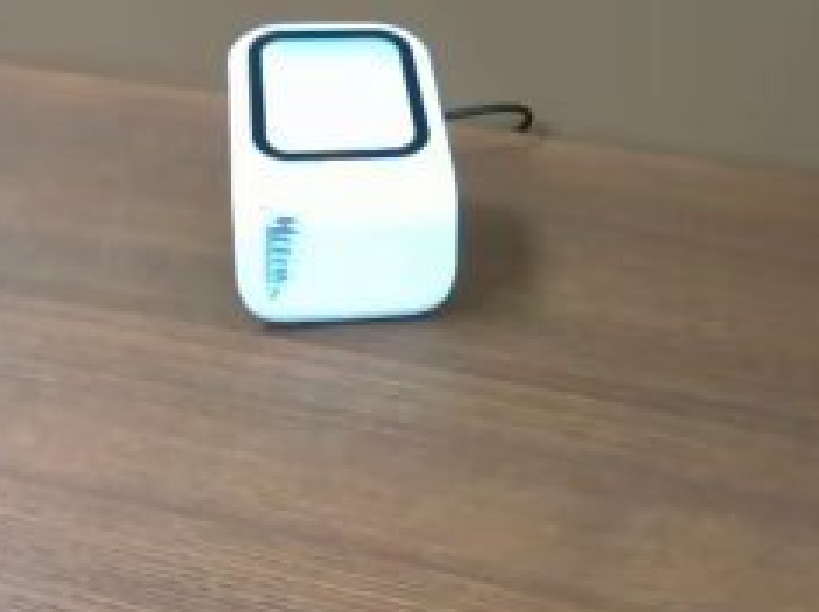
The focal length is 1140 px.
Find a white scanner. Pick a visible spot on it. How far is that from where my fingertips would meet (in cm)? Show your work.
Where the fingertips would meet: at (497, 580), depth ≈ 9.5 cm
White scanner: at (344, 169), depth ≈ 44.9 cm
Ahead = object depth - fingertip depth = 44.9 - 9.5 = 35.4 cm
Right of the fingertips ≈ -6.1 cm
Down from the fingertips ≈ -3.3 cm
Distance = √(ahead² + right² + down²) = √(35.4² + (-6.1)² + (-3.3)²) = 36.1 cm
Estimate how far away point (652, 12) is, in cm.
60.5
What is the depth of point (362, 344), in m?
0.448
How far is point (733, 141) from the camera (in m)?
0.626
